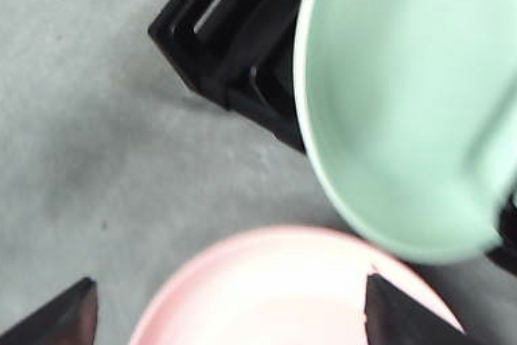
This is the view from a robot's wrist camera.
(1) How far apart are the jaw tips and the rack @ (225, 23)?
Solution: 32.2 cm
